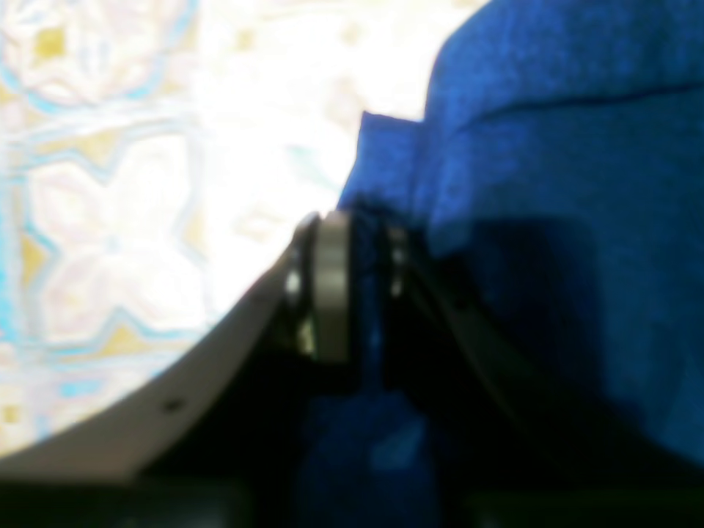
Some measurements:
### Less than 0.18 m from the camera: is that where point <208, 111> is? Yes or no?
Yes

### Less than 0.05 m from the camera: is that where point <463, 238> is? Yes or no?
No

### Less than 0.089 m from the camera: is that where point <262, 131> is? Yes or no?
No

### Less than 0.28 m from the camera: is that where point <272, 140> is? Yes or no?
Yes

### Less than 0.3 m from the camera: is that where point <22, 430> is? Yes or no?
Yes

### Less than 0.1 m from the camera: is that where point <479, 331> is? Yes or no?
Yes

